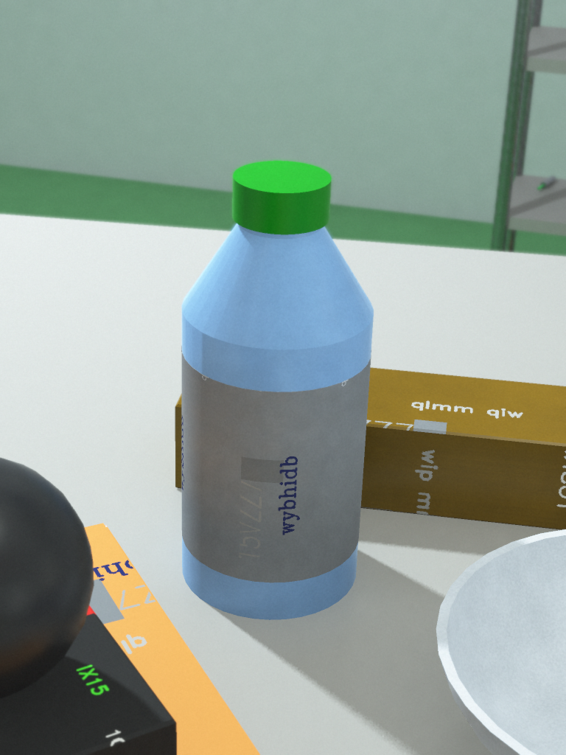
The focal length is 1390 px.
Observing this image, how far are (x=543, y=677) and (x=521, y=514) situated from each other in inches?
3.67

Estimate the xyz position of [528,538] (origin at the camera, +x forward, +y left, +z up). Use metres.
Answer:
(0.443, -0.078, -0.051)

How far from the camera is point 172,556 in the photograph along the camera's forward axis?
49.1 cm

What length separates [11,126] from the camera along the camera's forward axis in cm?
337.9

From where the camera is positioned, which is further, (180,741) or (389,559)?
(389,559)

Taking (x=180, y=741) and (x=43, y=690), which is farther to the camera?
(x=180, y=741)

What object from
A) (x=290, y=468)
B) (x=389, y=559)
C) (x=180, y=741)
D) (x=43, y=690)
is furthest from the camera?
(x=389, y=559)

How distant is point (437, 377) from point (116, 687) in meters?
0.243

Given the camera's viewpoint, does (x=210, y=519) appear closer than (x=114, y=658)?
No

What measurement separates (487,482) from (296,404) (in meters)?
0.114

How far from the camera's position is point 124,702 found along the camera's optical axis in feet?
1.073

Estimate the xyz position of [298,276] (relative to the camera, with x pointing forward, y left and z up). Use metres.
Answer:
(0.417, -0.005, 0.030)

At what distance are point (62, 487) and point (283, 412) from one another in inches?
5.41

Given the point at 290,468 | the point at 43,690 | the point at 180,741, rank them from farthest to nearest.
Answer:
1. the point at 290,468
2. the point at 180,741
3. the point at 43,690

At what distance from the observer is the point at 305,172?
1.396 ft

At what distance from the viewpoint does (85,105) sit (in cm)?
330.6

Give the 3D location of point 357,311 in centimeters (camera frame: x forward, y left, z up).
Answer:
(42.9, -2.3, 2.0)

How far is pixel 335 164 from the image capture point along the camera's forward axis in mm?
3210

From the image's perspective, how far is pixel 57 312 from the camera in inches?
26.36

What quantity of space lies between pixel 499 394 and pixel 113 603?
0.610 ft

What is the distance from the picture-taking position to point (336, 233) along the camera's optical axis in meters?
3.088

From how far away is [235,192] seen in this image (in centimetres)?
41.8

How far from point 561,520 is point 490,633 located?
0.097 metres
